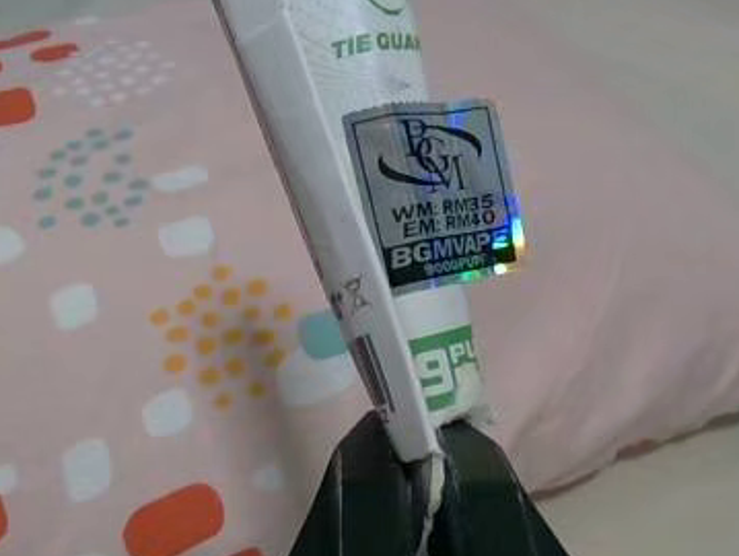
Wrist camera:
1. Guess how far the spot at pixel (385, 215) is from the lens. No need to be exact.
10 centimeters
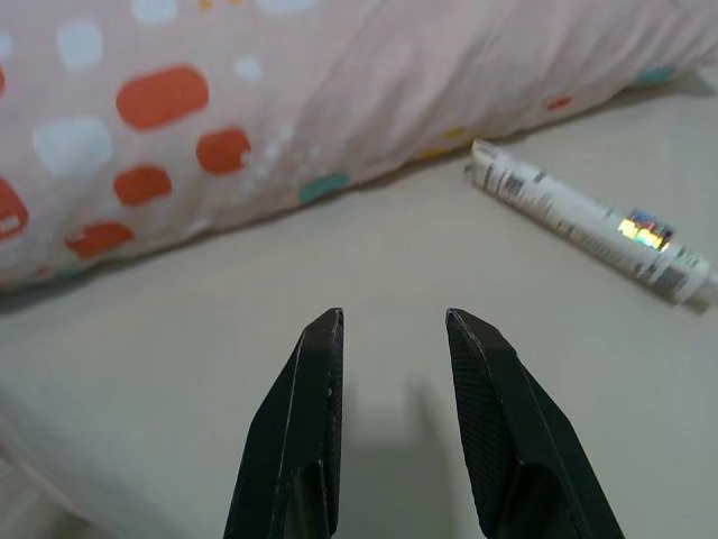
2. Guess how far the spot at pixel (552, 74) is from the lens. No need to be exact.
26 centimeters
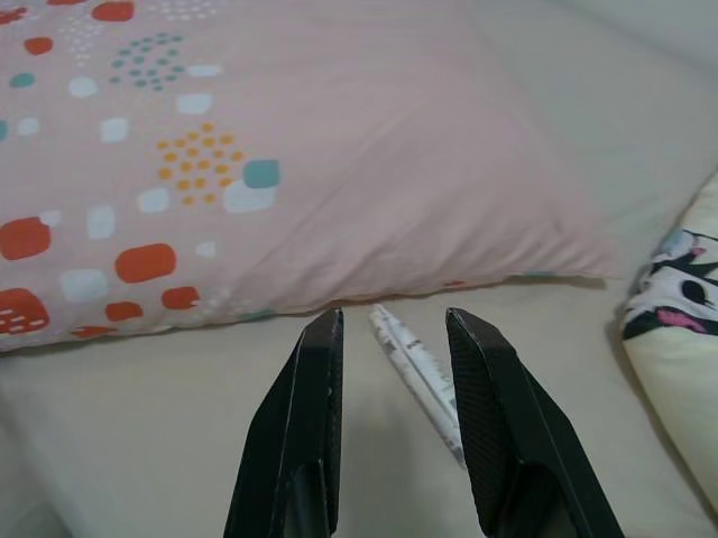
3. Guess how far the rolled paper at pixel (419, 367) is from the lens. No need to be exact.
33 centimeters
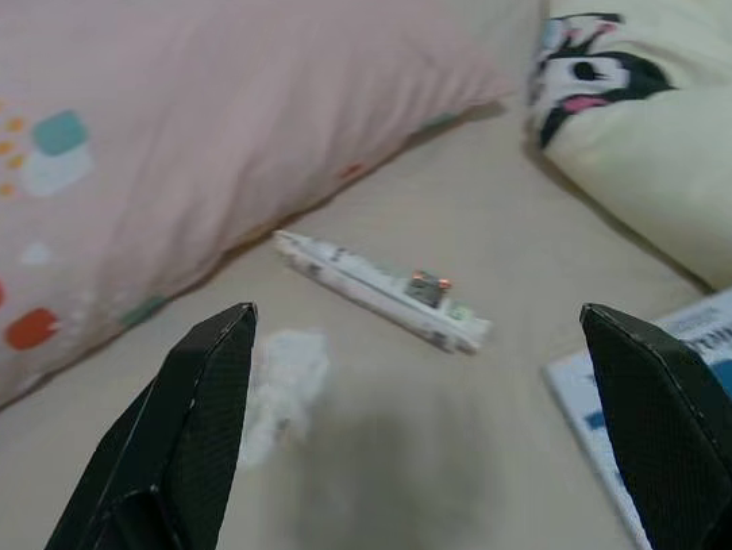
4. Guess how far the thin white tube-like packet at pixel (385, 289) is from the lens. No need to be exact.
34 centimeters
